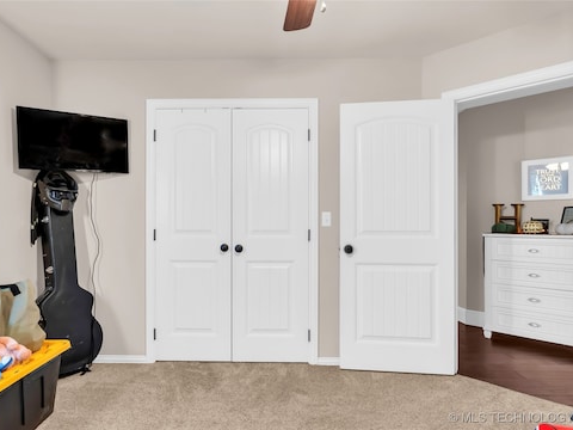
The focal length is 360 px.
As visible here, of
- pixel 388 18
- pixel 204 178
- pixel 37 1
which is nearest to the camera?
pixel 37 1

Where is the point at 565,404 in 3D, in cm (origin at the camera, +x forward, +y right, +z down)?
(248, 174, 119)

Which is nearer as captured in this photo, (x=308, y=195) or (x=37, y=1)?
(x=37, y=1)

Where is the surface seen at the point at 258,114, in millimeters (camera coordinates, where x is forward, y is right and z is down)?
(2867, -232, -799)

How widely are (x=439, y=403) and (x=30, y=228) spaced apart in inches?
117

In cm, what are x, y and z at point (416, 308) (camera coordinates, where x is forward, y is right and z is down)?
(281, 94, 70)

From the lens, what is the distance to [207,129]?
9.30ft

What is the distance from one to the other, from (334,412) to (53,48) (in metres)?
3.17

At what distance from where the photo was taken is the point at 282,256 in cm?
289

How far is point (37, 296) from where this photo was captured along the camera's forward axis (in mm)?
2507

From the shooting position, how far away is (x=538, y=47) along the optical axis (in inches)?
101

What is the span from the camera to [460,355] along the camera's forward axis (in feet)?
10.8

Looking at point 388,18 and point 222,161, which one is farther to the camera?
point 222,161

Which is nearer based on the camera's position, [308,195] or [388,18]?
[388,18]

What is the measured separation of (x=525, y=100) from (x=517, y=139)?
15.4 inches

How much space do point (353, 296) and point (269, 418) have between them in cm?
110

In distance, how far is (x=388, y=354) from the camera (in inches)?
110

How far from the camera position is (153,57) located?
2775mm

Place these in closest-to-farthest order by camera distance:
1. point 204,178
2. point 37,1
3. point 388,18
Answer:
point 37,1 → point 388,18 → point 204,178

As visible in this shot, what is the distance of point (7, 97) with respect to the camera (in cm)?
222

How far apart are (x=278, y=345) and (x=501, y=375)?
5.46ft

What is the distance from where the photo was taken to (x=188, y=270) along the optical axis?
9.32ft

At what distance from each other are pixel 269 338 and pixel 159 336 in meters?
0.88
